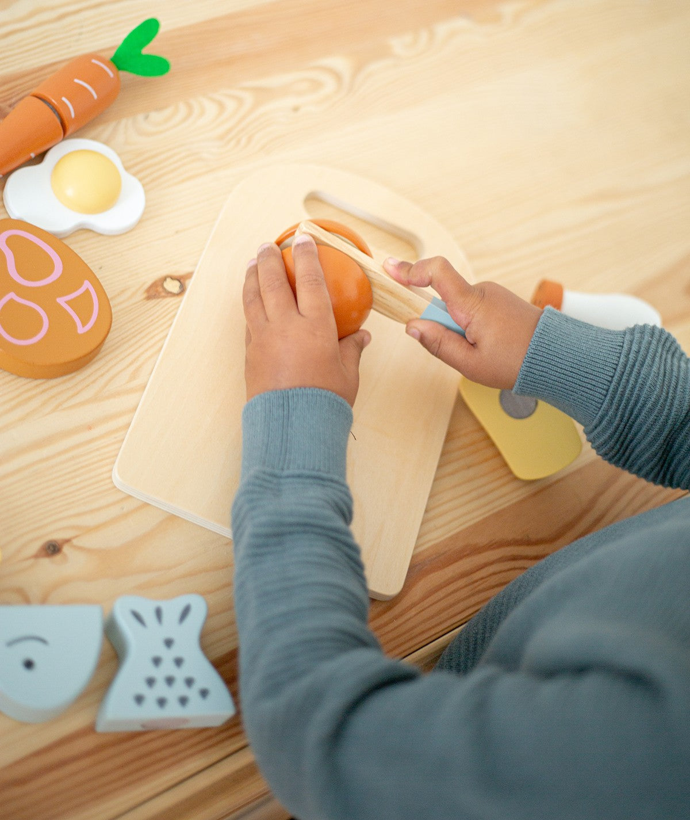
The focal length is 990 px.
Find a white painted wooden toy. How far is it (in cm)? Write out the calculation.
Position in the image: (161, 668)
Opposite edges: (148, 599), (171, 727)
Apparent size = sqrt((171 - 148)^2 + (727 - 599)^2) = 130 px
Physical size ≈ 5.4 cm
Depth = focal length * physical size / apparent size = 990 * 5.4 / 130 = 41.1 cm
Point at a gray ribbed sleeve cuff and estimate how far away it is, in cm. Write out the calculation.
Position in the image: (570, 365)
Opposite edges: (570, 316), (572, 418)
Apparent size = sqrt((572 - 570)^2 + (418 - 316)^2) = 102 px
Physical size ≈ 5.1 cm
Depth = focal length * physical size / apparent size = 990 * 5.1 / 102 = 49.5 cm
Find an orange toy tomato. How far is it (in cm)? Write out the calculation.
Position in the image: (337, 275)
Opposite edges: (296, 225), (363, 322)
Apparent size = sqrt((363 - 296)^2 + (322 - 225)^2) = 118 px
Physical size ≈ 5.7 cm
Depth = focal length * physical size / apparent size = 990 * 5.7 / 118 = 47.8 cm
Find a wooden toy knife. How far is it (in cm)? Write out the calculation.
Position in the image: (385, 285)
Opposite edges: (300, 222), (464, 334)
Apparent size = sqrt((464 - 300)^2 + (334 - 222)^2) = 199 px
Physical size ≈ 9.9 cm
Depth = focal length * physical size / apparent size = 990 * 9.9 / 199 = 49.3 cm
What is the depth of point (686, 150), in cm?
64.5
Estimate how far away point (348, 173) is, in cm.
55.3
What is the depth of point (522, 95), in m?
0.628
